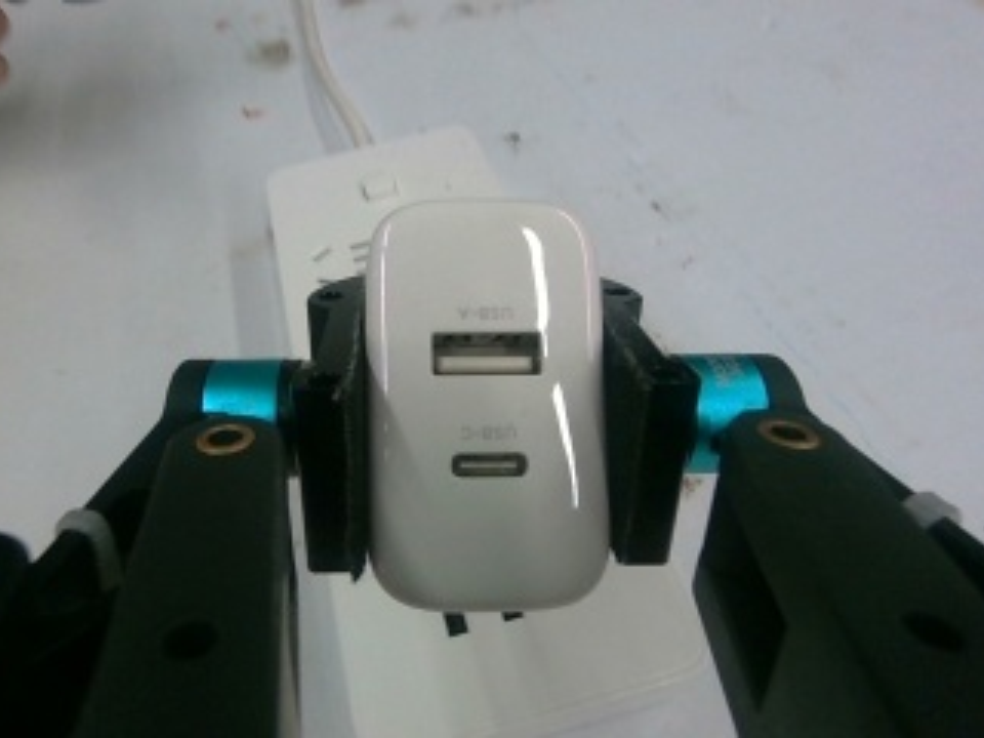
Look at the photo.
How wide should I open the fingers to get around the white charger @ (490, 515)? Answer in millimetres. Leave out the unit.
33
